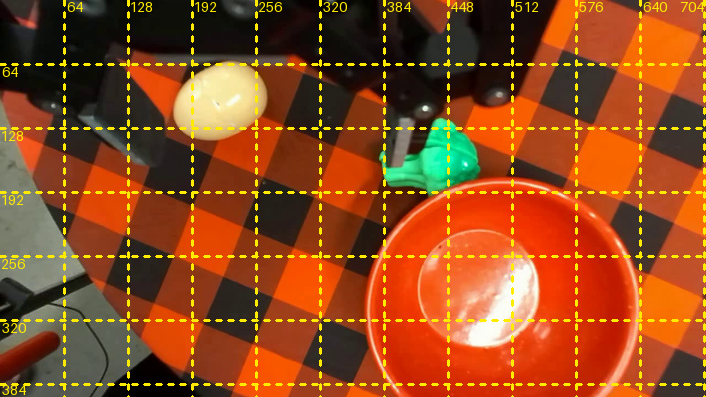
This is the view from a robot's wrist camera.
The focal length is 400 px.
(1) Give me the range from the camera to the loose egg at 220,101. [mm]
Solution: 250 millimeters from the camera.
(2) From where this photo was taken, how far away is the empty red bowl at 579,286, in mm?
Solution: The depth is 271 millimeters.
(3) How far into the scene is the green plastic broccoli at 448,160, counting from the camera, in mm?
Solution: Maybe 243 millimeters.
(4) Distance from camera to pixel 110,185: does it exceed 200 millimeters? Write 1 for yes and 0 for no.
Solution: 1
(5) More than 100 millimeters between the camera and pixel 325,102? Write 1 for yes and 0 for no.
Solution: 1
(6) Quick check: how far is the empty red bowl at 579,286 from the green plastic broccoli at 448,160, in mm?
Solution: They're about 128 millimeters apart.
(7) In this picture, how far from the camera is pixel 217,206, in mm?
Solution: 301 millimeters.
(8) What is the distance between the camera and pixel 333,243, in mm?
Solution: Approximately 299 millimeters.
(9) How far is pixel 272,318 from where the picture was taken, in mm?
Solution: Pixel 272,318 sits about 305 millimeters away.
